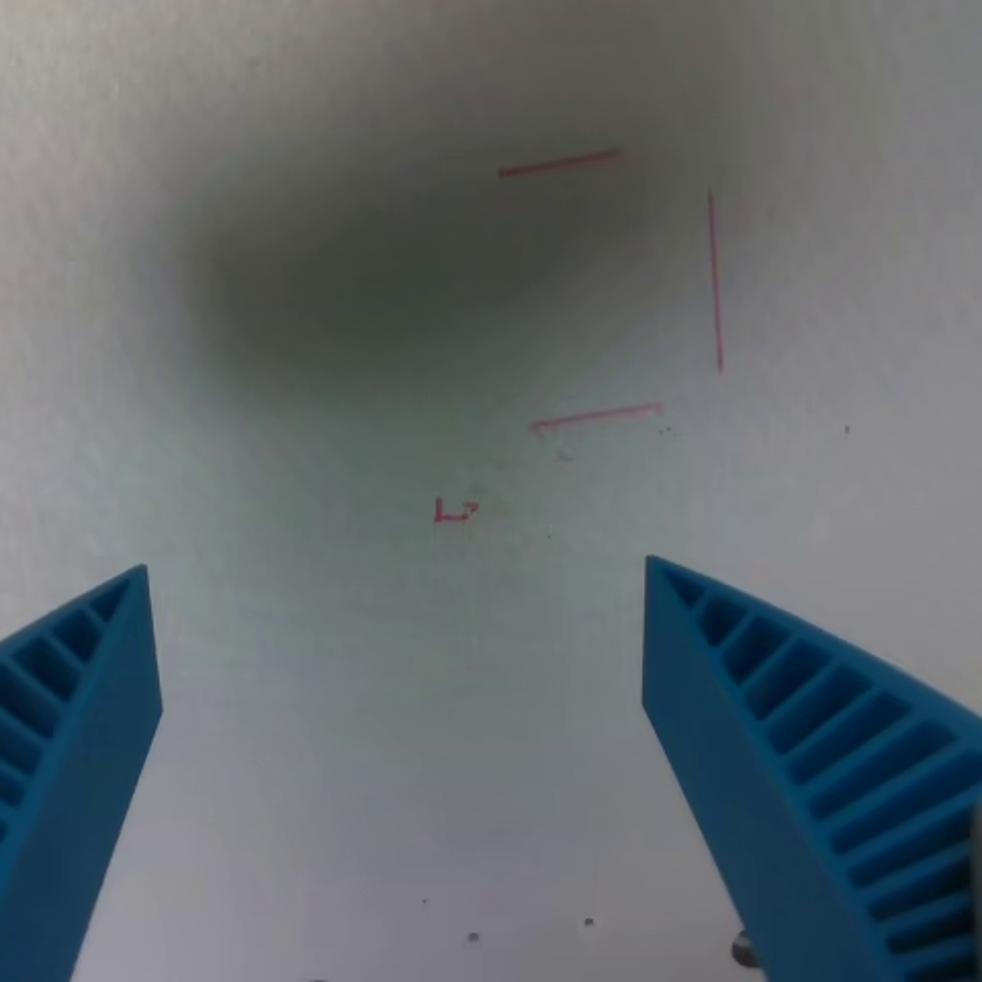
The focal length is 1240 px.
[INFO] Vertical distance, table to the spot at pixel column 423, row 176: 0.0 centimeters
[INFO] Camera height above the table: 32.1 centimeters
